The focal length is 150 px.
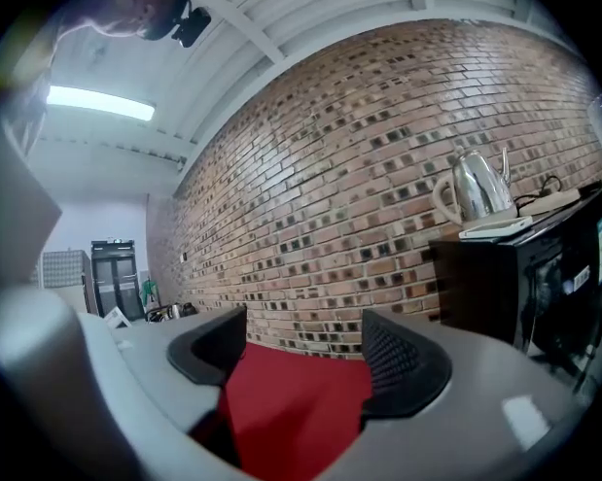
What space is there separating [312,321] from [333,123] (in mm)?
970

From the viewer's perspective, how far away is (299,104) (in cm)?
68.1

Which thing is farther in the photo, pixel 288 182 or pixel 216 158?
pixel 216 158

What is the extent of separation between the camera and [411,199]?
45.3 centimetres

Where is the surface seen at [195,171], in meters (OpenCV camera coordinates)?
(-1.177, -0.774, 1.356)

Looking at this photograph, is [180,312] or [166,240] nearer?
[180,312]

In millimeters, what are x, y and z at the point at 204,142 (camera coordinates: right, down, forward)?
(-1061, -1082, 1272)

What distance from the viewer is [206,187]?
3.881 ft

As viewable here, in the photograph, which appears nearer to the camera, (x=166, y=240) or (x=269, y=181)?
(x=269, y=181)

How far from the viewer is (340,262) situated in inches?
23.55

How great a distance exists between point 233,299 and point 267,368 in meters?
0.688

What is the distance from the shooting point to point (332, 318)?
619mm

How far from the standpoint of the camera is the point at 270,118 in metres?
0.787

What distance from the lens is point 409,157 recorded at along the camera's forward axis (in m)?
0.443

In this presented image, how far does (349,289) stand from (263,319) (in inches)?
23.40

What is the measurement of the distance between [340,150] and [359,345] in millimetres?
883

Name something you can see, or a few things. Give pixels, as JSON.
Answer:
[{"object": "red table", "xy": [301, 402]}]

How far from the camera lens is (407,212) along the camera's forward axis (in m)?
0.463
